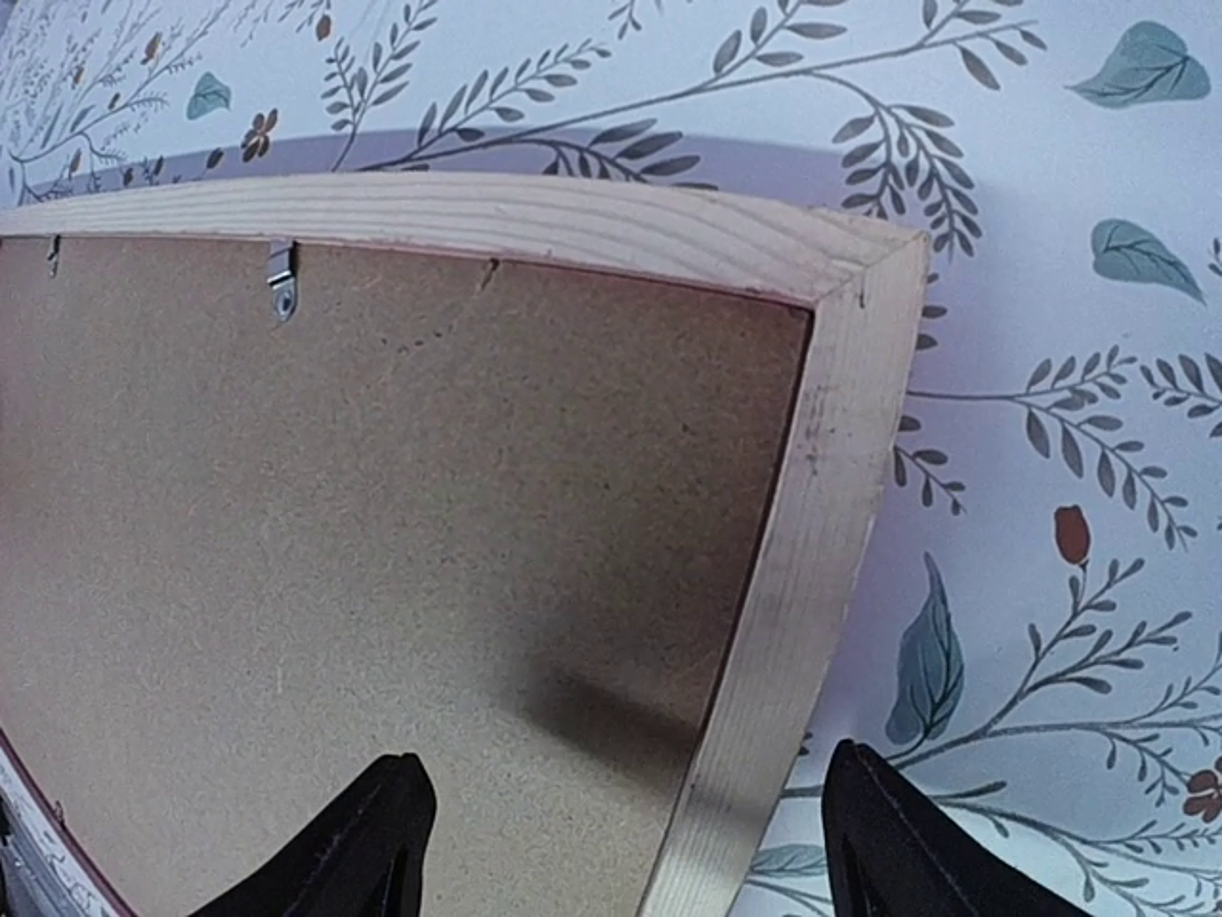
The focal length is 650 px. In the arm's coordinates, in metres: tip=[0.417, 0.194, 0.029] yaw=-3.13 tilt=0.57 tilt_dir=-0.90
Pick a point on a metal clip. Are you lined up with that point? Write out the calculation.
Metal clip: pixel (281, 258)
Where the gripper would land: (648, 757)
Error right in the image ≈ -0.083 m
Error up in the image ≈ 0.100 m
Image right, in the arm's axes = (cos(yaw), sin(yaw)) = (cos(-3.13), sin(-3.13)) = (-1.000, -0.012)
Image up, in the arm's axes = (-sin(yaw), cos(yaw)) = (0.012, -1.000)
Move = error right × image right + error up × image up = -0.083 × (-1.000, -0.012) + 0.100 × (0.012, -1.000) = (0.084, -0.099) m
New position = tip + move = (0.417, 0.194) + (0.084, -0.099) = (0.501, 0.095) m
Distance to move = √(0.084² + (-0.099)²) = 0.130 m
Lined up (within 0.02 m)? 0.130 ≥ 0.02, so no
